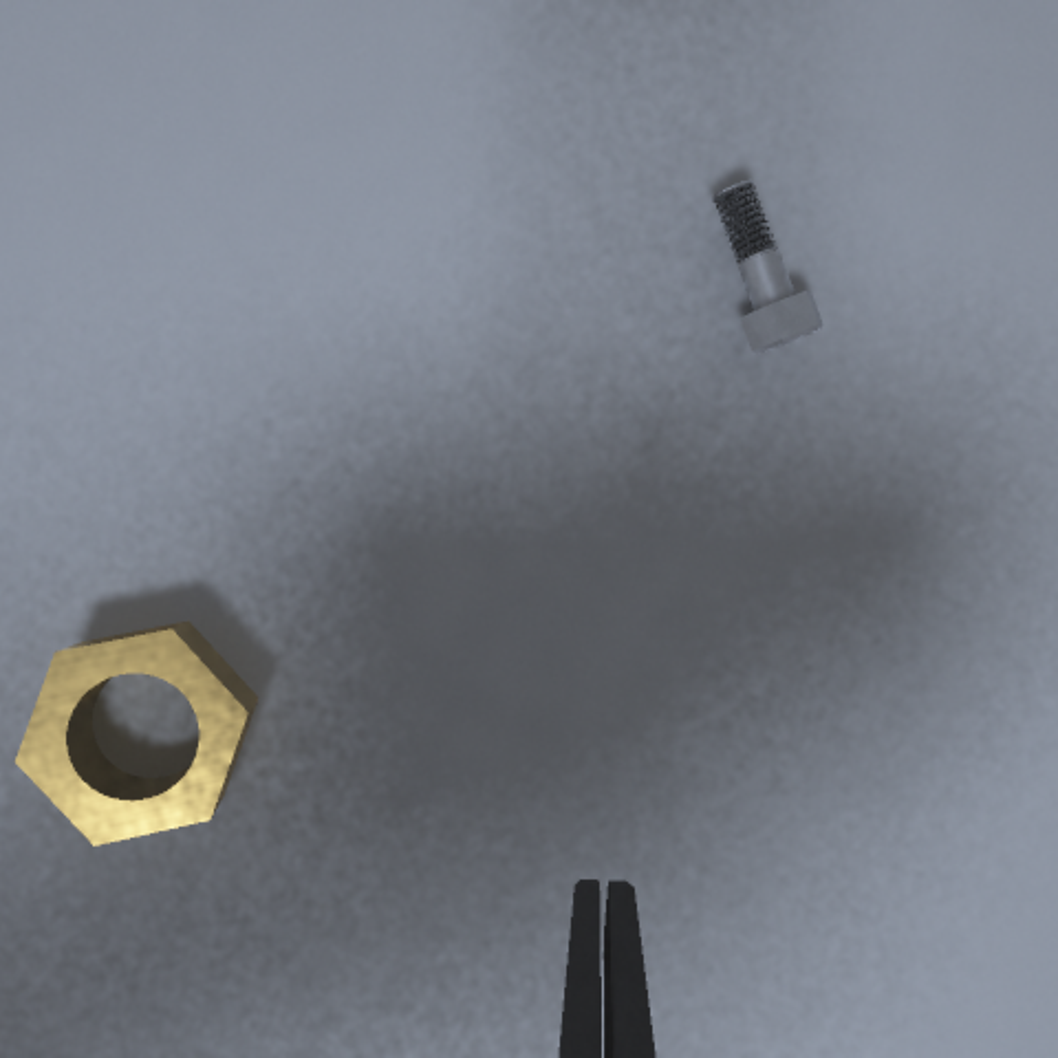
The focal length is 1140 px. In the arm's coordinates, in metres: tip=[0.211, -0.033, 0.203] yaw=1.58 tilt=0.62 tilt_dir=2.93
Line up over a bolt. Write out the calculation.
Bolt: pixel (763, 274)
Where the gripper would land, going straight down: (487, 714)
Gap right in the picture ≈ 0.056 m
Gap up in the picture ≈ 0.099 m
Picture right, in the arm's axes = (cos(yaw), sin(yaw)) = (cos(1.58), sin(1.58)) = (-0.009, 1.000)
Picture up, in the arm's axes = (-sin(yaw), cos(yaw)) = (-1.000, -0.009)
Move = gap right * picture right + gap up * picture up = 0.056 * (-0.009, 1.000) + 0.099 * (-1.000, -0.009) = (-0.100, 0.055) m
New position = tip + move = (0.211, -0.033) + (-0.100, 0.055) = (0.111, 0.022) m
Length of the move = sqrt((-0.100)^2 + 0.055^2) = 0.114 m
Lined up before the move (within 0.02 m)? 0.114 >= 0.02, so no
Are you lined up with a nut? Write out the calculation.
Nut: pixel (93, 776)
Where the gripper would land, going straight down: (487, 714)
Gap right in the picture ≈ -0.079 m
Gap up in the picture ≈ -0.011 m
Picture right, in the arm's axes = (cos(yaw), sin(yaw)) = (cos(1.58), sin(1.58)) = (-0.009, 1.000)
Picture up, in the arm's axes = (-sin(yaw), cos(yaw)) = (-1.000, -0.009)
Move = gap right * picture right + gap up * picture up = -0.079 * (-0.009, 1.000) + (-0.011) * (-1.000, -0.009) = (0.012, -0.079) m
New position = tip + move = (0.211, -0.033) + (0.012, -0.079) = (0.223, -0.112) m
Length of the move = sqrt(0.012^2 + (-0.079)^2) = 0.080 m
Lined up (within 0.02 m)? 0.080 >= 0.02, so no
